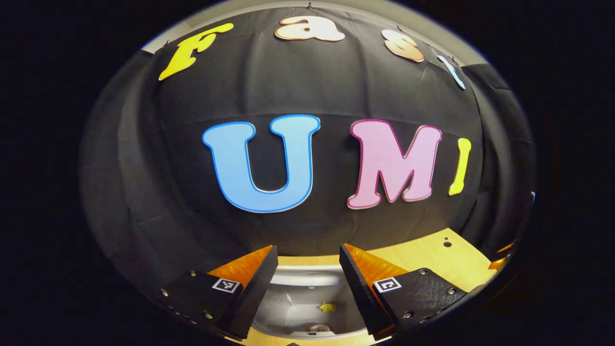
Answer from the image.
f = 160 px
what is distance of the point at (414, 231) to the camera 59.0 cm.
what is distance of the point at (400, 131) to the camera 40.7 cm.
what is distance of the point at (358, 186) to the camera 46.8 cm.
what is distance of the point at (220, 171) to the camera 41.5 cm.
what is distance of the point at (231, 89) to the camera 33.8 cm.
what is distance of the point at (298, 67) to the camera 34.6 cm.
